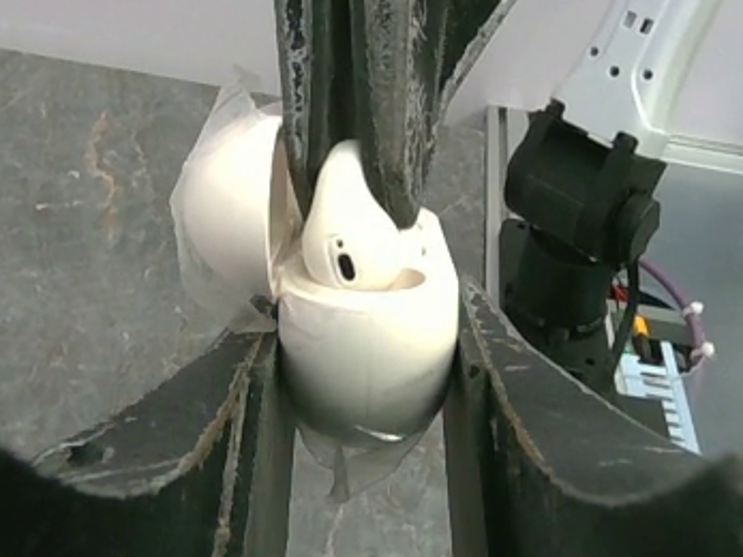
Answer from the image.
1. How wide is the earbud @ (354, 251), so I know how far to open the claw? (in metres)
0.012 metres
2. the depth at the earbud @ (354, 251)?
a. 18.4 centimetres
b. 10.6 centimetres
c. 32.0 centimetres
b
